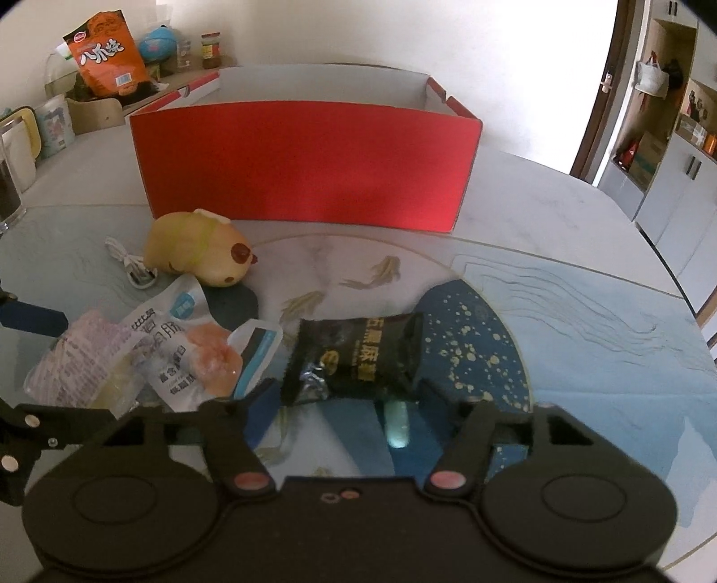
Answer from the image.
How far into the scene is point <178, 127>, counting from the camera, in centimetres? Roughly is fine.
Answer: 20 cm
Now determine: point <346, 125> or the black snack packet located at <358, 354>, which is farther from the camera?
Answer: point <346, 125>
Taking point <169, 266> as the reference, how far behind it is point <143, 166> in depth, in centimetres? Roughly is fine.
Answer: 3 cm
what depth is point <540, 359> at
In centimetres, please. Roughly is fine.
Answer: 20 cm
